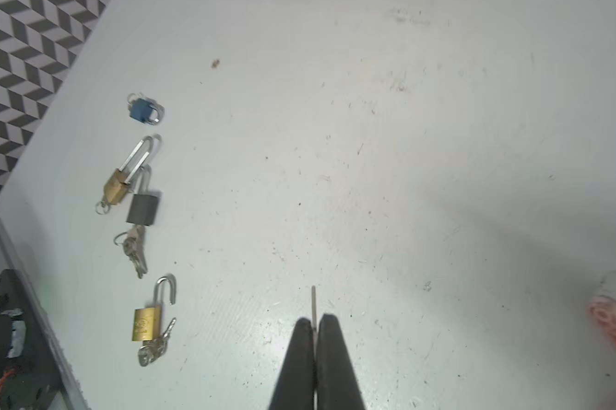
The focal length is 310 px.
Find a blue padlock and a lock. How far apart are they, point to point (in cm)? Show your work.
Blue padlock: pixel (144, 110), depth ≈ 36.4 cm
Lock: pixel (116, 185), depth ≈ 34.0 cm
Offset in the image plane ≈ 8.4 cm
Depth offset = 36.4 − 34.0 = 2.4 cm
Total distance = √(offset in the image plane² + depth offset²) = √(8.4² + 2.4²) = 8.7 cm
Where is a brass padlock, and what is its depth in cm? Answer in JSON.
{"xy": [147, 316], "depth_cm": 27.2}
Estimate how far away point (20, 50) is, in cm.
50.4
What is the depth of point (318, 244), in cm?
22.7
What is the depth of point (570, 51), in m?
0.188
